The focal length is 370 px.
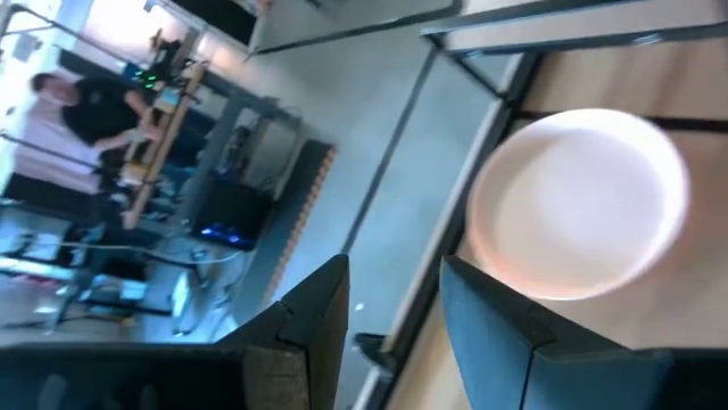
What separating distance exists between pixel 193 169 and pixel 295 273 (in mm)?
1279

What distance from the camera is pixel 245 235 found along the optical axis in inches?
113.49

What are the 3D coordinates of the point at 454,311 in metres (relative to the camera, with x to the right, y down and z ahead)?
(0.022, 0.026, 0.093)

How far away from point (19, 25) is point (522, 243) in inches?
182.48

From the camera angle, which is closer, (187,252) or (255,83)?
(187,252)

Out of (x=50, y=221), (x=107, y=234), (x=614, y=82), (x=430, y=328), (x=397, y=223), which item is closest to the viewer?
(x=614, y=82)

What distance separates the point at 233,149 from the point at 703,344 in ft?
10.540

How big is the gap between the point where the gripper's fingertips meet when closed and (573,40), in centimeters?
22.7

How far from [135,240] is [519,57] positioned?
3.639m

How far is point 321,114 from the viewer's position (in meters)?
2.879

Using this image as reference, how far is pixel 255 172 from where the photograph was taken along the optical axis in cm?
326.2

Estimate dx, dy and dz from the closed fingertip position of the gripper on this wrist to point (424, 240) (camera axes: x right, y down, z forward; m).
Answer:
(0.251, 0.126, 1.539)

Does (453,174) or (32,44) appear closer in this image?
(453,174)

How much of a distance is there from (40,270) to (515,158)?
3481 millimetres

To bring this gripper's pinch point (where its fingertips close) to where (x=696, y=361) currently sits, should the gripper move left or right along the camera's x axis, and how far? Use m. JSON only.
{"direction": "right", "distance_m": 0.022}

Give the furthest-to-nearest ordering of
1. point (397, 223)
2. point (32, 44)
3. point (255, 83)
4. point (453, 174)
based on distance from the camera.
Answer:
point (255, 83) → point (32, 44) → point (397, 223) → point (453, 174)

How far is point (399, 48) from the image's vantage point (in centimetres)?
236.2

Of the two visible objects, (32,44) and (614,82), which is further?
(32,44)

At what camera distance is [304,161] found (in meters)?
2.783

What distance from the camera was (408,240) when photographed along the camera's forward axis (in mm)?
1722

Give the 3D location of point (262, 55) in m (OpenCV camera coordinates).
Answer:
(-1.330, -1.952, 4.679)

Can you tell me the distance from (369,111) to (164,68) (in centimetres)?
171.5

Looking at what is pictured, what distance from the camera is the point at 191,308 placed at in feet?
11.427

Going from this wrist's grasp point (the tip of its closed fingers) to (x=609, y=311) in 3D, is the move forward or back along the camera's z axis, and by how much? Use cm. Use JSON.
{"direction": "forward", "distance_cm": 19.4}

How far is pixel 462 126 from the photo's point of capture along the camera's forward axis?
1.719 metres

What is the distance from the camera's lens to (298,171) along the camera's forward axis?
9.207 feet

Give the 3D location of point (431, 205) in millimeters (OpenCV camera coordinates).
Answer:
(299, -13, 1693)
